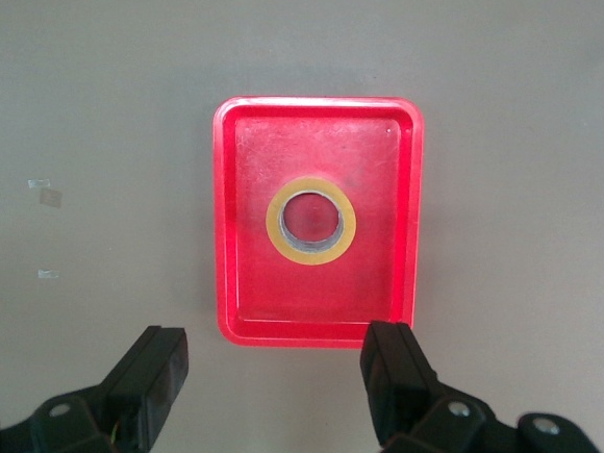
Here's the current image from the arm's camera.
(1) Claim one says the tape is the smaller object; claim two says the red tray located at 318,174 is the smaller object. Which is right, claim two or claim one?
Solution: Claim one
(2) If a label said the tape is longer than the red tray located at 318,174, would the label be inaccurate?
Solution: Yes
